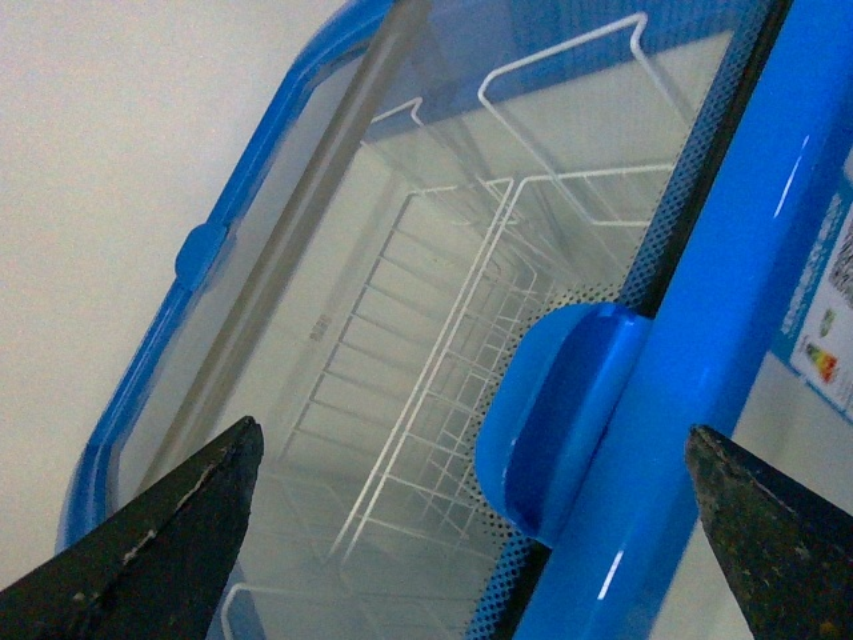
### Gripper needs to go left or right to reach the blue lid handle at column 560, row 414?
To reach the blue lid handle at column 560, row 414, the hand has to go right.

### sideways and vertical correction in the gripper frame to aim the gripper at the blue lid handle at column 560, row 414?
In the gripper frame, pointing the fingers straight at the blue lid handle at column 560, row 414 calls for a shift of 3.3 cm to the right and 3.6 cm down.

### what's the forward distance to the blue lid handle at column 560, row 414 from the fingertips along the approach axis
The forward distance from the fingertips along the gripper's axis to the blue lid handle at column 560, row 414 is 5.1 cm.

